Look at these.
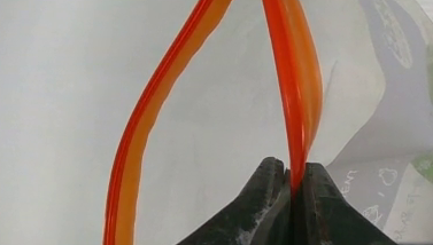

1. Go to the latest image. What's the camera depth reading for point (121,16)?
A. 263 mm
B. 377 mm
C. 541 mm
C
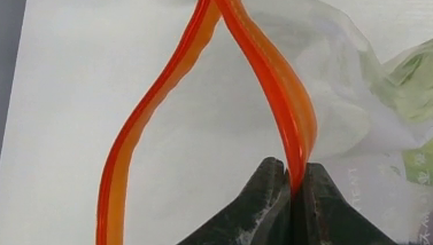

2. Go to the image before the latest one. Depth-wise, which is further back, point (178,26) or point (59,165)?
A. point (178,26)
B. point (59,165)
B
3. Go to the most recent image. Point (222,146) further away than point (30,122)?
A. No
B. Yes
A
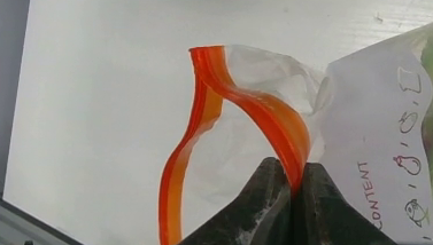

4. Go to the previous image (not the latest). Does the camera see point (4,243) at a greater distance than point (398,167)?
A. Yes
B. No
A
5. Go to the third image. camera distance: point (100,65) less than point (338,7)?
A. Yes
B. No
B
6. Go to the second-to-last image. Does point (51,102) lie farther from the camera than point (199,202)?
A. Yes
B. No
A
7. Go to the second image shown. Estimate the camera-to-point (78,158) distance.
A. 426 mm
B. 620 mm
B
